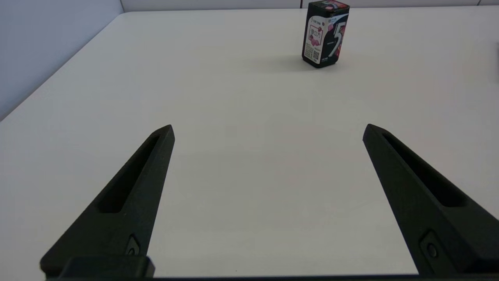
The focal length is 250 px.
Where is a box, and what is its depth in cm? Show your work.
Location: (328, 12)
Edge pixels: (305, 30), (343, 36)
Apparent span = sqrt((343 - 305)**2 + (36 - 30)**2) = 38 px
Actual span ~ 5.1 cm
Depth = focal length * actual span / apparent span = 250 * 5.1 / 38 = 33.6 cm
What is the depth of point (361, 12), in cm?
54.6
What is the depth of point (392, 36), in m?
0.44
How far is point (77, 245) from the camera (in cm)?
6.2
